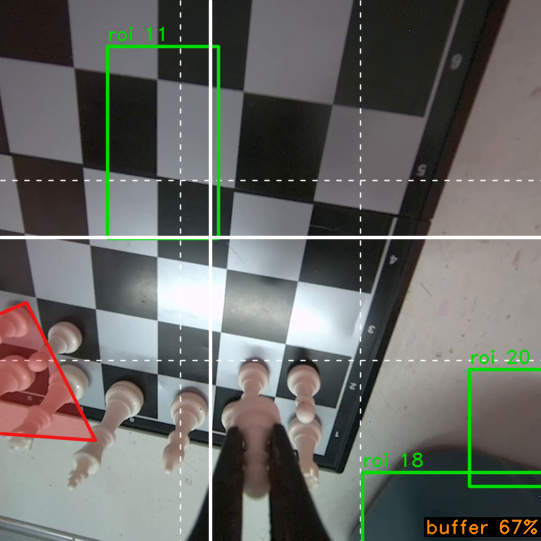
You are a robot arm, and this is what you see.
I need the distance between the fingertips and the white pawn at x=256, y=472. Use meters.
0.013
